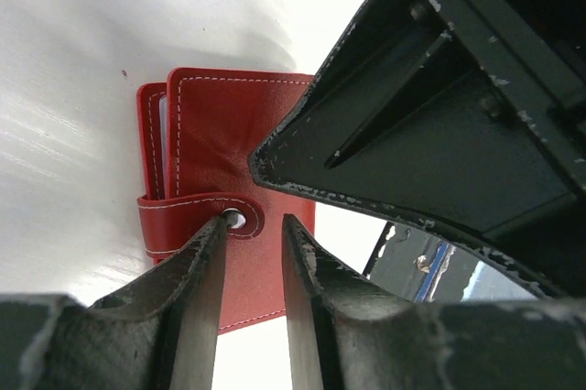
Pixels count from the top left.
**What's the camera depth reading for the red card holder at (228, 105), in cm? Number only.**
13.9

**To get my fingers lined up with the red card holder, which way and how far do I move sideways, in cm?**
left 0.7

